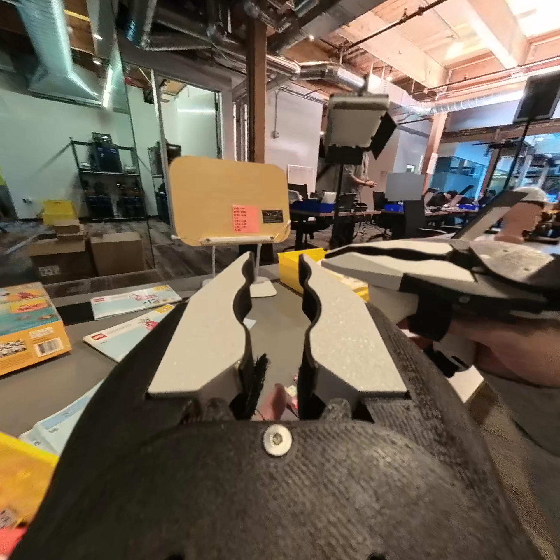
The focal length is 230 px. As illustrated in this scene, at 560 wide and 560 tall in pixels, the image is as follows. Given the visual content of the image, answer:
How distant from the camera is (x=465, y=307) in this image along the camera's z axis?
0.145 m

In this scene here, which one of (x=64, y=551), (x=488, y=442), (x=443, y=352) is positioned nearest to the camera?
(x=64, y=551)

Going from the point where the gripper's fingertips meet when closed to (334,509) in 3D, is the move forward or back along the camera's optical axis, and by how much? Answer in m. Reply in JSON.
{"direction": "back", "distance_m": 0.111}

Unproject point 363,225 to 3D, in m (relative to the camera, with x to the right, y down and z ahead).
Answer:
(1.500, -0.975, 4.234)

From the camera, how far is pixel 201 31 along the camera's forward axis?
109.52 inches

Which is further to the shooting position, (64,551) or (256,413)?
(256,413)

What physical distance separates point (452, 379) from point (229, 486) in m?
0.526

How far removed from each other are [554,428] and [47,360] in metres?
0.658

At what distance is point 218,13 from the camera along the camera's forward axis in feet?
8.228

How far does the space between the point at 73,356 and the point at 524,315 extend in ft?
2.000

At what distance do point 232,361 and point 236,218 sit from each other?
655mm

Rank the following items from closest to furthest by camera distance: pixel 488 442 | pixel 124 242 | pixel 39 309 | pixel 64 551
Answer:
pixel 64 551 → pixel 39 309 → pixel 488 442 → pixel 124 242

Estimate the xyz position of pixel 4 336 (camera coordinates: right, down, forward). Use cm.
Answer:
(-44.1, 9.0, 37.7)

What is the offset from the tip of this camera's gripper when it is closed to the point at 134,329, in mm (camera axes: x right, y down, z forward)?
(-318, 123, 361)

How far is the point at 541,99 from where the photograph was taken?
186.2 centimetres

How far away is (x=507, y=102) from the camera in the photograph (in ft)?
14.843

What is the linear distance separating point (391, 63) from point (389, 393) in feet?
18.724

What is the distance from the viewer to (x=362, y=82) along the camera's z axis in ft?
13.279

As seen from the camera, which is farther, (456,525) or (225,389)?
(225,389)

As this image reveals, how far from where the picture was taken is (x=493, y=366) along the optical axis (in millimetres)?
185

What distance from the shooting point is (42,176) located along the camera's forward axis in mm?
4901

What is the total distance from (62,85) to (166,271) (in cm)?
483.1

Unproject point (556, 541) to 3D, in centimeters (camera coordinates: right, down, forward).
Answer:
(21.9, 20.7, 18.6)

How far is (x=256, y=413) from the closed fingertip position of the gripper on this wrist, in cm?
28.5

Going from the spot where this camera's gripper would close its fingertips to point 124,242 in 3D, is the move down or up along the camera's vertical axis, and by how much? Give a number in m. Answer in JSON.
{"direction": "up", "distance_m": 0.399}

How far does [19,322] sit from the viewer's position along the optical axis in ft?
1.348
